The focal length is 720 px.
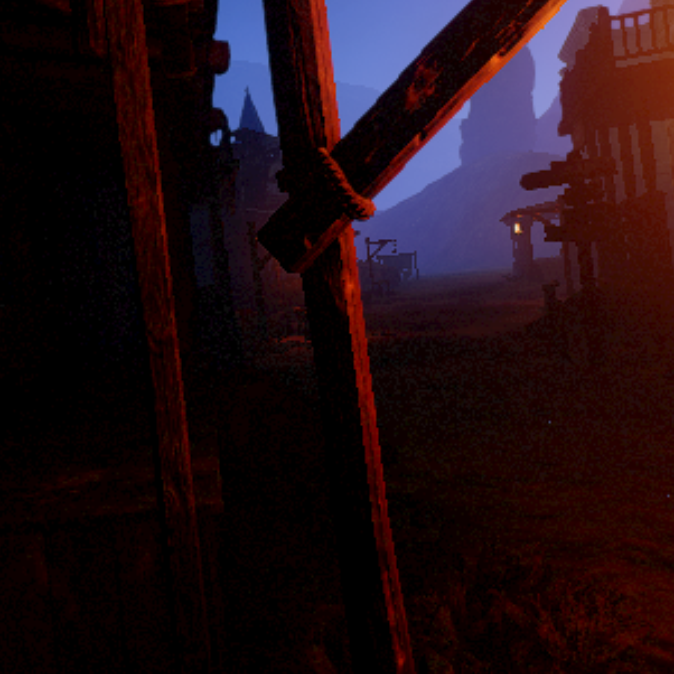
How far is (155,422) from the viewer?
299 cm

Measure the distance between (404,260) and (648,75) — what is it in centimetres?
4598

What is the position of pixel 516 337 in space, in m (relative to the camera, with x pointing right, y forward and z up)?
(3.71, 17.01, 0.12)

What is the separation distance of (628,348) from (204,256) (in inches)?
941

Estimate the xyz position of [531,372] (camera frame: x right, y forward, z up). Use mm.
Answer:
(2865, 12173, -470)

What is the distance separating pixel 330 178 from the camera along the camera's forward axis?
176 centimetres

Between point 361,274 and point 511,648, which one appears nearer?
point 511,648

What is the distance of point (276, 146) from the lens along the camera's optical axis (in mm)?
37159

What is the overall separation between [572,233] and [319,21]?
35.3ft

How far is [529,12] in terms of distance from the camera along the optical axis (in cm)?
168

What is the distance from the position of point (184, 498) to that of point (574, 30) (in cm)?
4134

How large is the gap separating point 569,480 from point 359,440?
5166 mm

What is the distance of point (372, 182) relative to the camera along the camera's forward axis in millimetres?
1781

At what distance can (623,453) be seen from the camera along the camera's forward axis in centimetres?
742

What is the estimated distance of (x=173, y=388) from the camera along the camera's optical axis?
297cm

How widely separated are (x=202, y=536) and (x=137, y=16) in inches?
89.1

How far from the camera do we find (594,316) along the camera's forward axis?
1235 centimetres

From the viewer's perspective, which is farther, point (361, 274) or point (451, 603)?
point (361, 274)

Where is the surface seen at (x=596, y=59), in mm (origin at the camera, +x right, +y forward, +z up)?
(4716, 14330, 5314)

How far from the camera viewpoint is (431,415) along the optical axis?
954 cm
